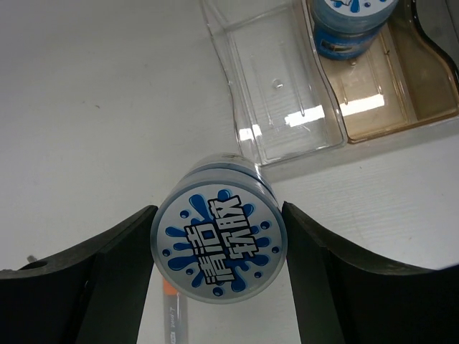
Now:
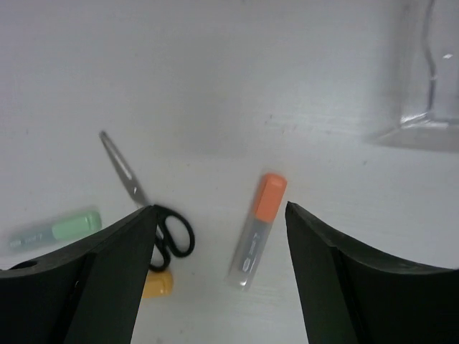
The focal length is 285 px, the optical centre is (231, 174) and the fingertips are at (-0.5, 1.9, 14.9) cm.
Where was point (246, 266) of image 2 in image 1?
[173, 339]
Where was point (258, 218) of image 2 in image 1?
[169, 294]
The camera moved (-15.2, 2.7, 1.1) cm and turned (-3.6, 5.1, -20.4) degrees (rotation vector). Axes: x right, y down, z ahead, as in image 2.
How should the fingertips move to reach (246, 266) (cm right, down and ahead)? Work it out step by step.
In image 1: (173, 339)
Lens distortion: small
With the camera's turn undone = (173, 339) rotated by (3.6, -5.1, 20.4) degrees = (97, 286)
Shift in x = 97 − 246 = -149 px
Pixels from centre = 97 − 231 = -134 px
Depth = (focal length × move right − pixels from centre × move ahead) / shift = (285 × (-15.2) − (-134) × 1.1) / (-149) = (-4332 − (-147.4)) / (-149) = -4184.6 / (-149) = 28.1 cm
Right of the camera = (x − centre x) × depth / focal length = (246 − 231) × 28.1 / 285 = 1.5 cm
Down from the camera = (y − centre y) × depth / focal length = (266 − 174) × 28.1 / 285 = 9.1 cm
From the fingertips = (right, down, depth) − fingertips = (1.5, 9.1, 28.1) − (-0.5, 1.9, 14.9) = (2.0, 7.2, 13.2) cm
Between the fingers? no
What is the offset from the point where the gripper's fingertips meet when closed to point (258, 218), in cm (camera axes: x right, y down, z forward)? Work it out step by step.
In image 1: (169, 294)
Lens distortion: small
With the camera's turn undone = (169, 294) rotated by (3.6, -5.1, 20.4) degrees = (108, 243)
Shift in x = 108 − 258 = -150 px
Pixels from centre = 108 − 231 = -123 px
Depth = (focal length × move right − pixels from centre × move ahead) / shift = (285 × (-15.2) − (-123) × 1.1) / (-150) = (-4332 − (-135.3)) / (-150) = -4196.7 / (-150) = 28.0 cm
Right of the camera = (x − centre x) × depth / focal length = (258 − 231) × 28.0 / 285 = 2.7 cm
Down from the camera = (y − centre y) × depth / focal length = (218 − 174) × 28.0 / 285 = 4.3 cm
From the fingertips = (right, down, depth) − fingertips = (2.7, 4.3, 28.0) − (-0.5, 1.9, 14.9) = (3.2, 2.4, 13.1) cm
Between the fingers? no
